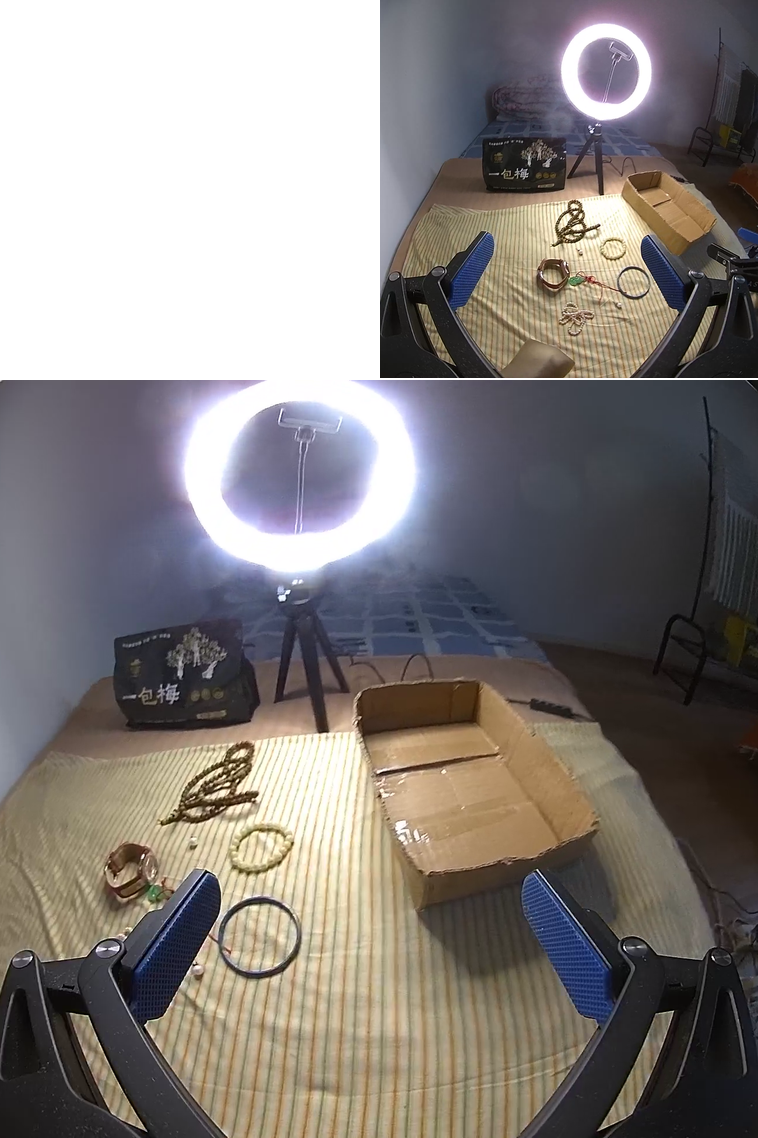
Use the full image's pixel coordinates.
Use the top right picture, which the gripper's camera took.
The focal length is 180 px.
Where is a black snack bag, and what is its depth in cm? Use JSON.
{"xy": [523, 164], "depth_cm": 47.9}
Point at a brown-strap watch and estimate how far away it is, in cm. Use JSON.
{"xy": [553, 273], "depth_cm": 30.8}
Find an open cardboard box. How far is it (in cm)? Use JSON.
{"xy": [666, 209], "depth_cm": 46.4}
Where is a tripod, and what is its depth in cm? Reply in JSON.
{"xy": [598, 150], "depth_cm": 49.6}
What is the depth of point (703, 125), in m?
1.799
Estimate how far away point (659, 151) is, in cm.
175.5
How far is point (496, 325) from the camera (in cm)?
20.8
